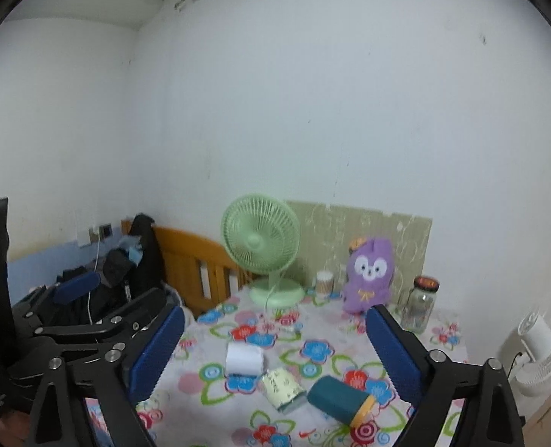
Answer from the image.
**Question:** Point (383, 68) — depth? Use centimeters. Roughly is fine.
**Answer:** About 53 centimeters from the camera.

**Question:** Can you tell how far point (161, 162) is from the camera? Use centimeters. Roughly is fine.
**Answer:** Depth: 102 centimeters.

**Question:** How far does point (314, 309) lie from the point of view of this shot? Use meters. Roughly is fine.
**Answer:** 0.64 meters, roughly.

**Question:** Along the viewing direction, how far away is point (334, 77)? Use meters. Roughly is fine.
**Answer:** It's roughly 0.60 meters from the lens.

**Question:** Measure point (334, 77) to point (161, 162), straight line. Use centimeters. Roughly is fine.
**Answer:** My estimate is 85 centimeters.

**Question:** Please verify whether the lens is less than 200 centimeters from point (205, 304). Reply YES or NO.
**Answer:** YES.

